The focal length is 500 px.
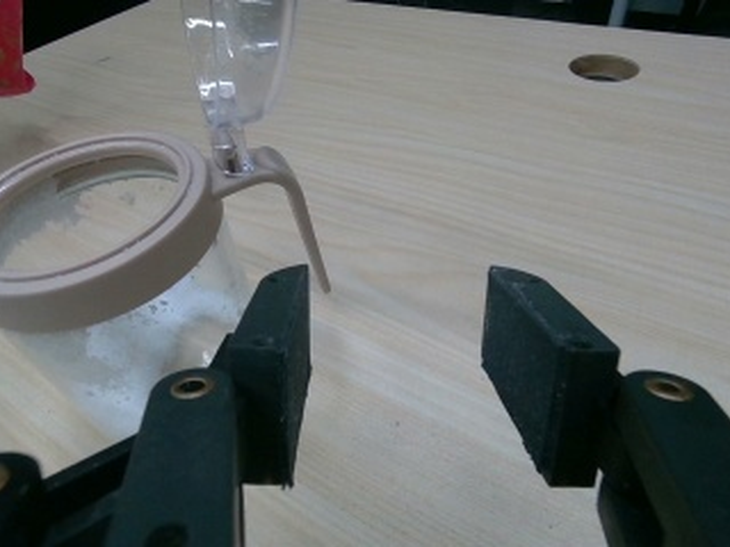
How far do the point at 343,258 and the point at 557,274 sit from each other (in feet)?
0.34

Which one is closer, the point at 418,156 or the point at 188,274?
the point at 188,274

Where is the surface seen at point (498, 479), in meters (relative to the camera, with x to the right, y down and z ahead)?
(0.046, 0.071, 0.171)

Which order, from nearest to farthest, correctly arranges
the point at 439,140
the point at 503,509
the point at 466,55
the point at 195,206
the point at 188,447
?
the point at 188,447, the point at 195,206, the point at 503,509, the point at 439,140, the point at 466,55

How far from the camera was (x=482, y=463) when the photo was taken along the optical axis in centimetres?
17.6

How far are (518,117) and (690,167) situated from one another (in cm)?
10.7

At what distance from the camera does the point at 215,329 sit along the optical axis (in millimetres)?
160

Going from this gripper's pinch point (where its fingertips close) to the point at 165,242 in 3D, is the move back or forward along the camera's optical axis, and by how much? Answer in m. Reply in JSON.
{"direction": "forward", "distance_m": 0.020}

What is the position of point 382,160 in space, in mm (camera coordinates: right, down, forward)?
(11, -72, 315)

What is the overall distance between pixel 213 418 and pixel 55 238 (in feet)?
0.48

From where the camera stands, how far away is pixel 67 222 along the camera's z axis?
17.7cm

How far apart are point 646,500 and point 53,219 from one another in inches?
7.49

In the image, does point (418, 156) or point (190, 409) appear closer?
point (190, 409)

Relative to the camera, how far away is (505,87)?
37.1cm

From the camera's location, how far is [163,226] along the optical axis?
13.5cm

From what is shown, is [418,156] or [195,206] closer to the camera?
[195,206]

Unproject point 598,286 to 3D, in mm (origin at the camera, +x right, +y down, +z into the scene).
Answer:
(107, 6, 229)

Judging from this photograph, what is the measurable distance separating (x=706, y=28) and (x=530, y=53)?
0.75 m

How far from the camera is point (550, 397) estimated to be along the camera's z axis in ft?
0.25

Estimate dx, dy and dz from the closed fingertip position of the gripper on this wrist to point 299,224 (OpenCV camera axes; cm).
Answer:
(-3.1, -2.5, 7.2)

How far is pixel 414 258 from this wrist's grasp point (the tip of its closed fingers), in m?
0.14

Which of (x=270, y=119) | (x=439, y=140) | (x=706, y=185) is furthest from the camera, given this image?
(x=270, y=119)

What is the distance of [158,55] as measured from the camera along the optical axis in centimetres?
47.8

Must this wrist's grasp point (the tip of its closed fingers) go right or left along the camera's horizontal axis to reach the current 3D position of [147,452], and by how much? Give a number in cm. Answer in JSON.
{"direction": "left", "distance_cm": 3.1}

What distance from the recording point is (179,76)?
438mm

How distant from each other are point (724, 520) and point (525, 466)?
0.14 m

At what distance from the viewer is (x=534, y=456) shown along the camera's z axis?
0.266ft
